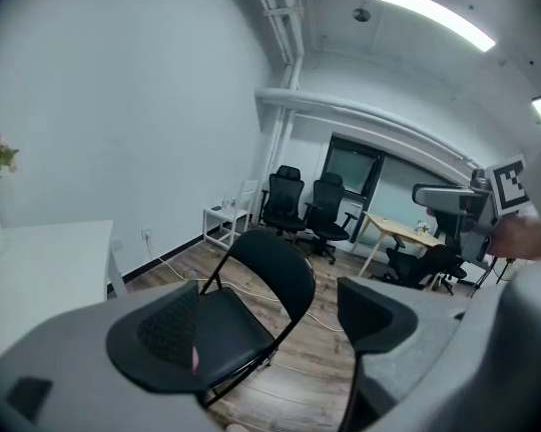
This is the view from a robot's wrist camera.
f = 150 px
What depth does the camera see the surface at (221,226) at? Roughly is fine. About 2.1 meters.
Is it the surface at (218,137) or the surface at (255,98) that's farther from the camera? The surface at (255,98).
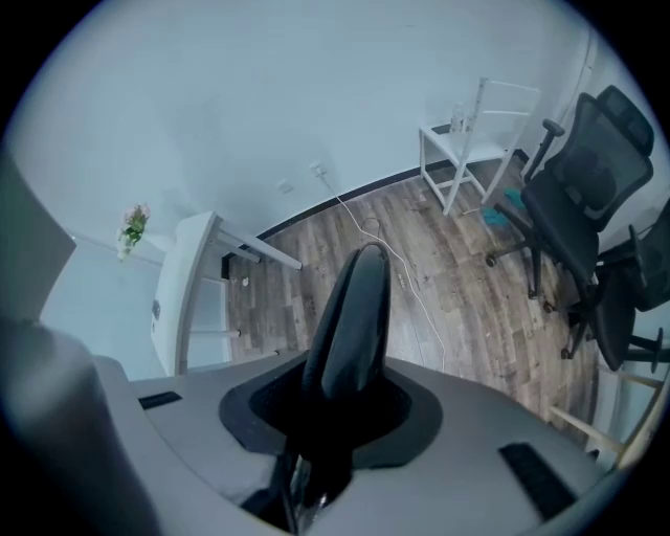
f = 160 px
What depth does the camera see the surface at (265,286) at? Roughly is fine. About 1.3 meters.
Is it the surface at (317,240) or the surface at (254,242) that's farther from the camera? The surface at (317,240).
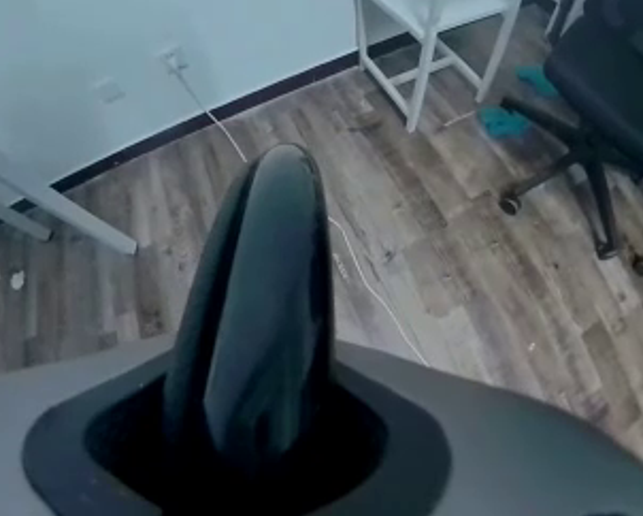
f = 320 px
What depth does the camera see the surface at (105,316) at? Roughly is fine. About 1.0 meters.
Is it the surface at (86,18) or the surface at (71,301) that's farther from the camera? The surface at (71,301).
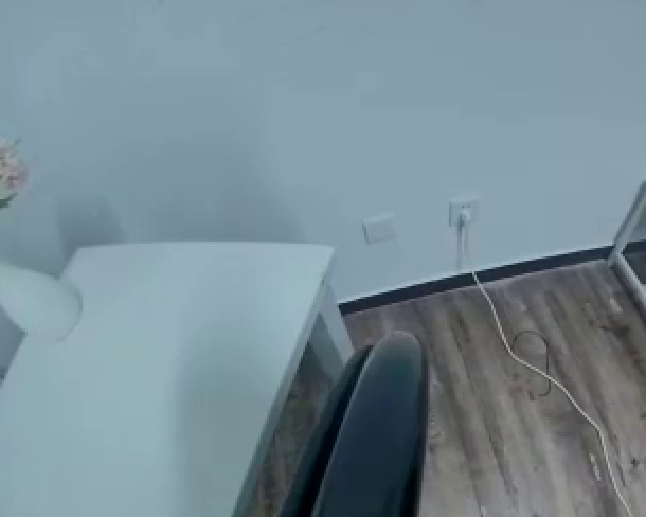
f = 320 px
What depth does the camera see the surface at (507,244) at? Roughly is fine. About 1.1 meters.
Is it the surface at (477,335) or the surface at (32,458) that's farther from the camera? The surface at (477,335).
